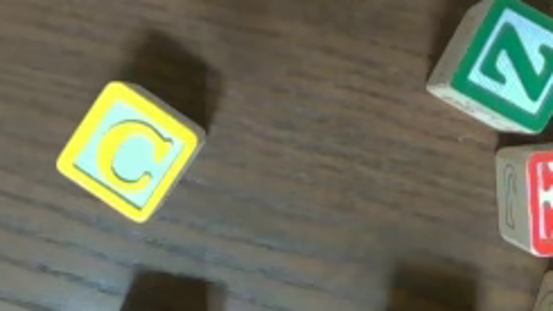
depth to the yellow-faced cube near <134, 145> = 20.1 cm
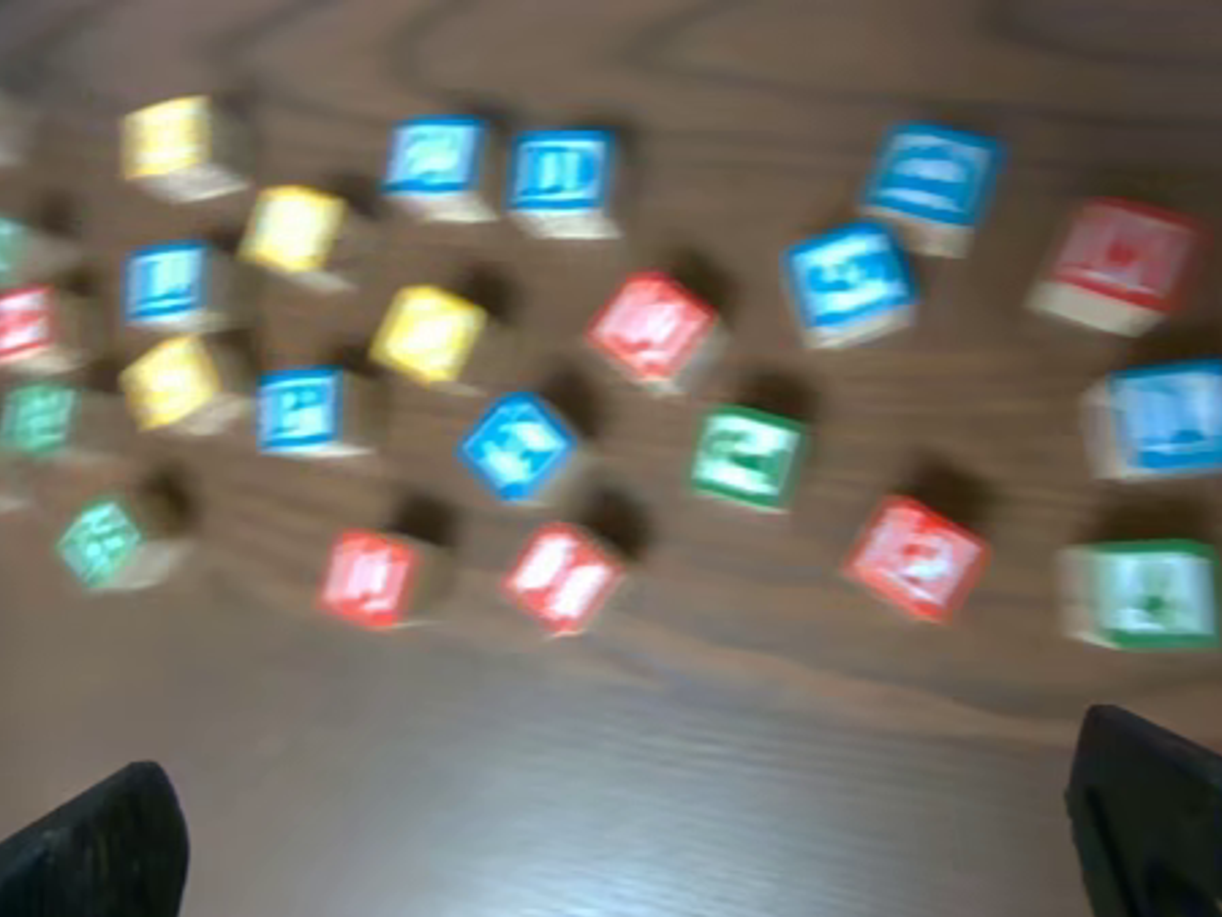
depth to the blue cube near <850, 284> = 28.8 cm
